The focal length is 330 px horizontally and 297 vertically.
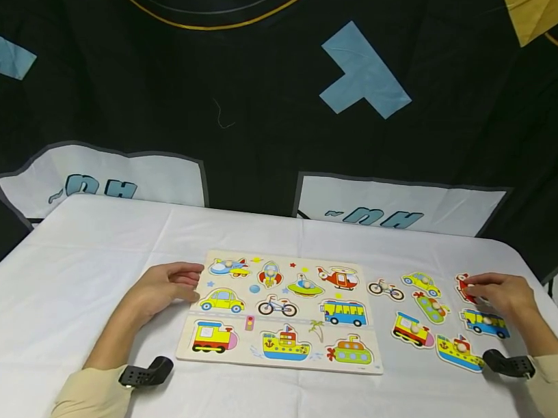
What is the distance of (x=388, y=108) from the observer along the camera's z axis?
1.754ft

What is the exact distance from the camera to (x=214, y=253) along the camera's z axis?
0.636 metres

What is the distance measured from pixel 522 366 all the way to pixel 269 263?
409 mm

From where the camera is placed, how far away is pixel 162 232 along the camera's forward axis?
67.2 centimetres

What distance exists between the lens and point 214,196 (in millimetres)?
725

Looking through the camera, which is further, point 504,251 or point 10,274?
point 504,251

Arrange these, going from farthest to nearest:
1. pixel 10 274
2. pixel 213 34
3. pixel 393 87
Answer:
pixel 10 274
pixel 393 87
pixel 213 34

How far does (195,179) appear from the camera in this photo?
0.689 metres

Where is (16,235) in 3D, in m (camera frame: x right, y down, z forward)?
(-0.474, 0.054, 0.612)

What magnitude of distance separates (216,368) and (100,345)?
155mm

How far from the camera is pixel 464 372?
492 mm

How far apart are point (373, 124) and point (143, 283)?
46.1cm

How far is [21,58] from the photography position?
0.508 metres

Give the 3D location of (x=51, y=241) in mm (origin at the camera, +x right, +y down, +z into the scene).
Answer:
(-424, 67, 629)

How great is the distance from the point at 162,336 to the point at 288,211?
36.5 cm

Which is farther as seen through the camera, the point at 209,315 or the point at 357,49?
the point at 209,315

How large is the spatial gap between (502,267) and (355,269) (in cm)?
31.8

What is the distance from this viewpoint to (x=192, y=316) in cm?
52.3

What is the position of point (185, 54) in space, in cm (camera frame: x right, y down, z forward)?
(-13.4, -24.8, 47.4)

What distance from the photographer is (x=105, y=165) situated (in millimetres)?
679

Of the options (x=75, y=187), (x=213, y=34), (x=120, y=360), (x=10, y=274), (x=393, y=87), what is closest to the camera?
(x=120, y=360)

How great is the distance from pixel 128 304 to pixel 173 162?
323 millimetres

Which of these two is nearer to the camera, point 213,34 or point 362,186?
point 213,34
